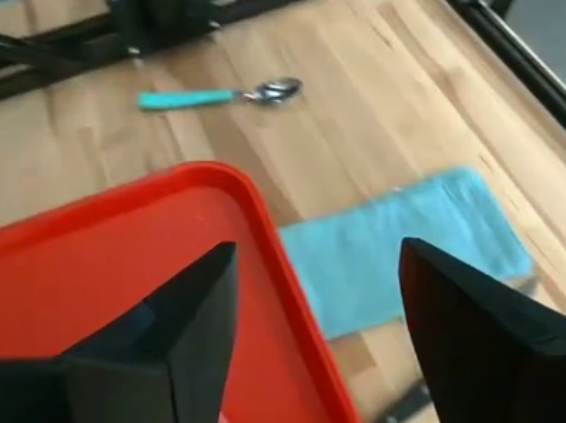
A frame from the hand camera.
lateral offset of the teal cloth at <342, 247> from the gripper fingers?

5.7 centimeters to the right

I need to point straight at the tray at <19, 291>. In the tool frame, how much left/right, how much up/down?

25.6 centimeters to the left, 20.0 centimeters down

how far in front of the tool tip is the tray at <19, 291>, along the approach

28.0 centimeters

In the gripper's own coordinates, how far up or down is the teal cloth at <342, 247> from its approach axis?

16.6 centimeters down

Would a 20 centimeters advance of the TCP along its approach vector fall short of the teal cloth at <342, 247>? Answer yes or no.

Yes

